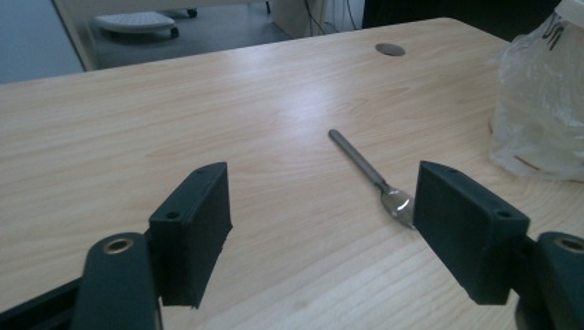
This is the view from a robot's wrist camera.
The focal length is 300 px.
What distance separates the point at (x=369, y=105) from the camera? 0.359 metres
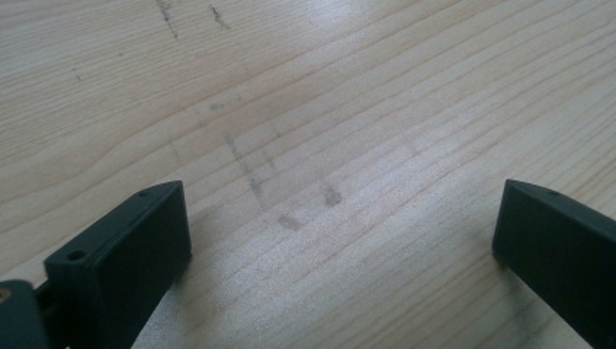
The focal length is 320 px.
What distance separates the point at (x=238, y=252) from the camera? 0.104 metres
